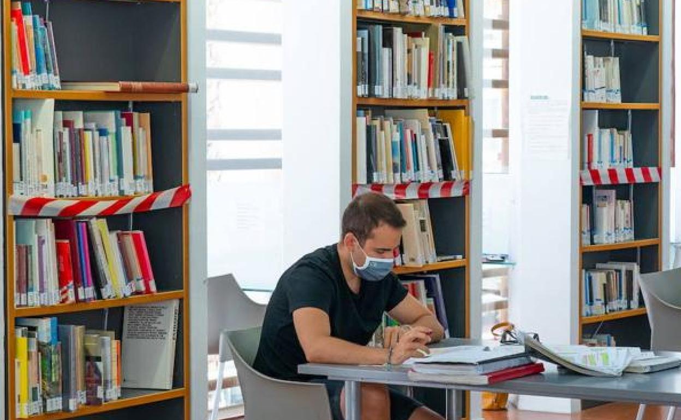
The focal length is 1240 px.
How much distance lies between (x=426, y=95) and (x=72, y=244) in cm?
213

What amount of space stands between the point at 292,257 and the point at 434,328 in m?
1.47

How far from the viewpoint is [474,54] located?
6.31m

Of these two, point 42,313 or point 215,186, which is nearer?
point 42,313

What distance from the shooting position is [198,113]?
501 centimetres

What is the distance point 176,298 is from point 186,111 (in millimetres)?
750

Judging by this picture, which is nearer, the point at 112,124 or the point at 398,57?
the point at 112,124

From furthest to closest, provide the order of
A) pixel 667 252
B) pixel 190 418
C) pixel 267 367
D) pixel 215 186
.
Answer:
pixel 667 252 > pixel 215 186 > pixel 190 418 > pixel 267 367

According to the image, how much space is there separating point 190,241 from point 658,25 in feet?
13.3

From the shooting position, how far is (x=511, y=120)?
24.9 ft

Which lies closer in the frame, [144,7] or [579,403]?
[144,7]

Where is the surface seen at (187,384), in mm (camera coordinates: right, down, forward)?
(-619, 707, 5023)

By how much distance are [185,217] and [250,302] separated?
917 mm

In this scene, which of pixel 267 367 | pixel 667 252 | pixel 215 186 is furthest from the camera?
pixel 667 252

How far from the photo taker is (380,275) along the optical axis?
13.7 ft

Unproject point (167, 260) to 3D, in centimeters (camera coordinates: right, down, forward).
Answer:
(-70, 20, 504)

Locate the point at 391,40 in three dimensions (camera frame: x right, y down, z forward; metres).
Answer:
(0.24, -0.80, 5.84)

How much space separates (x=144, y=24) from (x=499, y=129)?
3.21 meters

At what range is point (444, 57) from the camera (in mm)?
6133

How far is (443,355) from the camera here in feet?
11.9

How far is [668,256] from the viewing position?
7.95 m

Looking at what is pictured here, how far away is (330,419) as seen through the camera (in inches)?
149

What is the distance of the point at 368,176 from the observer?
579cm
